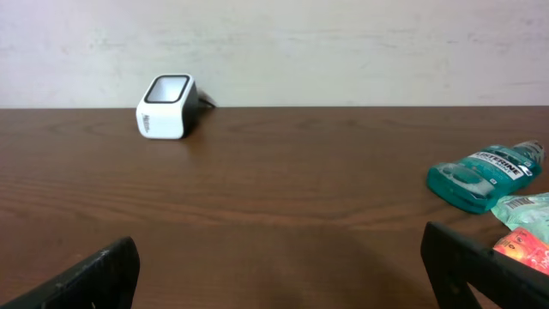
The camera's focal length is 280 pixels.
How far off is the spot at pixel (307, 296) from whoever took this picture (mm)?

Roughly 252mm.

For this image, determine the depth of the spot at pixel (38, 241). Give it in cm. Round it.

It's about 31cm away.

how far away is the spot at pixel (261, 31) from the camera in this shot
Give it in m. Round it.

It's 0.52m away.

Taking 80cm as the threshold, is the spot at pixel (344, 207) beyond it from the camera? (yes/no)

no

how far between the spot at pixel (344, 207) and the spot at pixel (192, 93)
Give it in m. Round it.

It comes to 0.35m.

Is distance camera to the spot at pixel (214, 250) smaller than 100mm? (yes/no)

no

